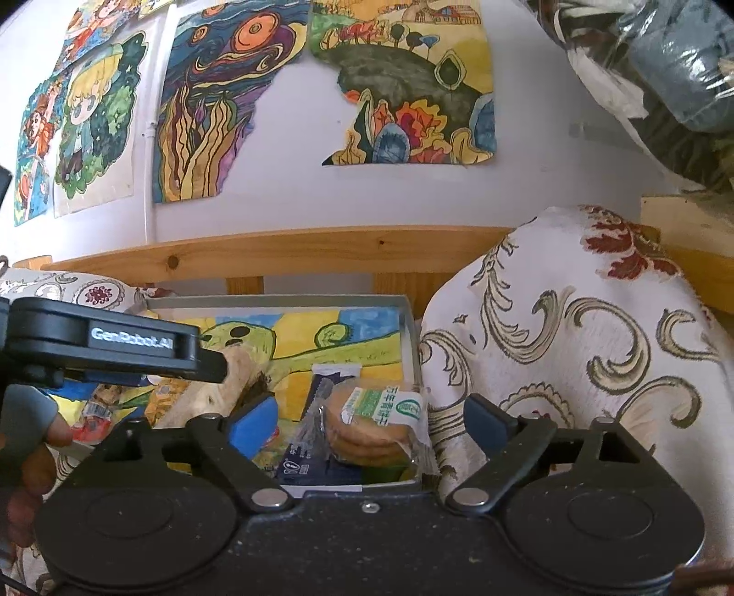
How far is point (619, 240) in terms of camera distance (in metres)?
0.21

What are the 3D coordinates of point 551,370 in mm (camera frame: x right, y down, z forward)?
(110, 33, 187)

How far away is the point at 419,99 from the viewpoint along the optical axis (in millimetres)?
402

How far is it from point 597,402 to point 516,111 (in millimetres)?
432

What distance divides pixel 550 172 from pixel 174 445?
0.52 meters

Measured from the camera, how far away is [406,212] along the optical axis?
0.45m

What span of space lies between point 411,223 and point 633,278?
31.4cm

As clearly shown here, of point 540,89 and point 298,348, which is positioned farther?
point 540,89

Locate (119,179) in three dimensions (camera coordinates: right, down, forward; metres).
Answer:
(-0.440, -0.239, 0.444)

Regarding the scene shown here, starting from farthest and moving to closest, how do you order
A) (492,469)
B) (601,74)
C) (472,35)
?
1. (472,35)
2. (601,74)
3. (492,469)

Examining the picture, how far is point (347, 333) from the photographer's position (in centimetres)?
35.6

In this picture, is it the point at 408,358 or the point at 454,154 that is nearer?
the point at 408,358

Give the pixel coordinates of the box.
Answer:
(408, 330)

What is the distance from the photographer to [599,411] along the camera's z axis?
0.14 m

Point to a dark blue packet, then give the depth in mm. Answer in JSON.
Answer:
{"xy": [323, 469], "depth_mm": 160}

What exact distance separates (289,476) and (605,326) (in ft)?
0.63

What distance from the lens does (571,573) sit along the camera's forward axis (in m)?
0.03

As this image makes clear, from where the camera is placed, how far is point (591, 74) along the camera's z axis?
24.8 cm

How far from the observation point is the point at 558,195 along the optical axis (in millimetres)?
423
